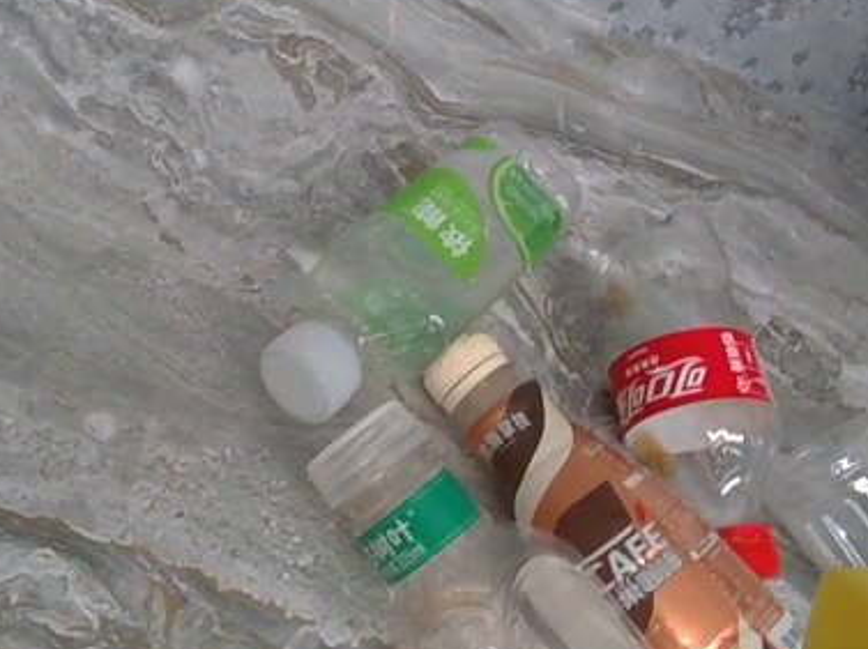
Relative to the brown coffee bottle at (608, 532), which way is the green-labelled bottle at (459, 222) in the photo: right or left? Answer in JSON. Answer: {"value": "left"}
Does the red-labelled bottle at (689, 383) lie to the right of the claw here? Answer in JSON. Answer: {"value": true}
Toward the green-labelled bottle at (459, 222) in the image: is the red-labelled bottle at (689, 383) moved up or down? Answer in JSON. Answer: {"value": "up"}
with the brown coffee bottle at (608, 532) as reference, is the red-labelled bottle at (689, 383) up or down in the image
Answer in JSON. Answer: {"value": "up"}
